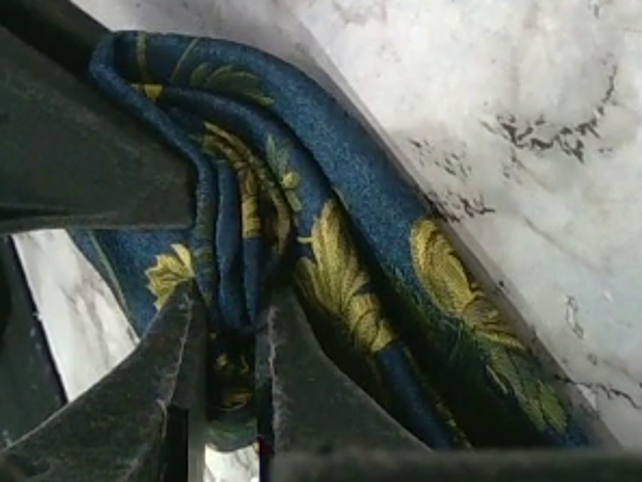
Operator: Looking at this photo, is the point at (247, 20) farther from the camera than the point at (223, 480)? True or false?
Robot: False.
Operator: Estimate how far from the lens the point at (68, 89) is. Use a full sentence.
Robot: The camera sees the point at (68, 89) at a depth of 13.6 cm.
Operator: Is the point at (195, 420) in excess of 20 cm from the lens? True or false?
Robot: False.
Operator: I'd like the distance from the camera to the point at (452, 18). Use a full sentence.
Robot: Looking through the camera, the point at (452, 18) is about 11.7 cm away.
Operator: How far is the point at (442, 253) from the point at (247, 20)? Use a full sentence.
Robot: Going straight from the point at (442, 253) to the point at (247, 20) covers 6.8 cm.
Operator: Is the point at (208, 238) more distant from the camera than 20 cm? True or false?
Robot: False.
